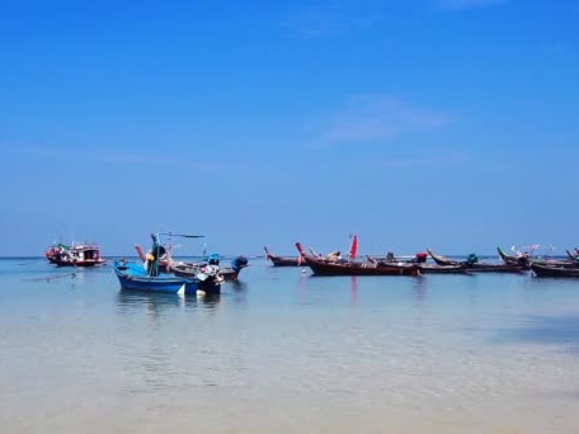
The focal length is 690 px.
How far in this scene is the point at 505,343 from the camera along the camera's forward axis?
50.8 feet

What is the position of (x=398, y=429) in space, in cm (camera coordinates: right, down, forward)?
(130, 256, 836)

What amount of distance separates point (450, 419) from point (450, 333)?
861cm

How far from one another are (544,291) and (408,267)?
16.0 metres

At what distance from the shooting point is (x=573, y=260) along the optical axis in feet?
189

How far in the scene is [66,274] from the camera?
5556 centimetres

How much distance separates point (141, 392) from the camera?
33.2 ft

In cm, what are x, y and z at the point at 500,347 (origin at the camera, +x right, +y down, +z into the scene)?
(447, 276, 1485)

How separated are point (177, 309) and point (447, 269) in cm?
3467

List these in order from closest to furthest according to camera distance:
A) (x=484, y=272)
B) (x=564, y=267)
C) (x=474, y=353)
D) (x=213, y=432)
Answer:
(x=213, y=432)
(x=474, y=353)
(x=564, y=267)
(x=484, y=272)

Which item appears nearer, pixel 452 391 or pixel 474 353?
pixel 452 391

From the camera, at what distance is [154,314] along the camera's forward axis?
69.7ft

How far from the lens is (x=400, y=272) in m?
50.0

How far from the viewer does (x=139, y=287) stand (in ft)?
97.1

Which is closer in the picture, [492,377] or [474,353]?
[492,377]

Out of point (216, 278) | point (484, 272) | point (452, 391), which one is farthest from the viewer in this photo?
point (484, 272)

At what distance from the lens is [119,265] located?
32.6 meters

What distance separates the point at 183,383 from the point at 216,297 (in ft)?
55.4

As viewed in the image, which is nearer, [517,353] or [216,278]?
[517,353]

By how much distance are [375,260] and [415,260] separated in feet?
16.1

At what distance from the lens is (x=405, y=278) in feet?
161

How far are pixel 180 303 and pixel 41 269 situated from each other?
2222 inches

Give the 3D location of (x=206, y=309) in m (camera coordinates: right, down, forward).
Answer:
(-2.79, 3.08, 23.02)
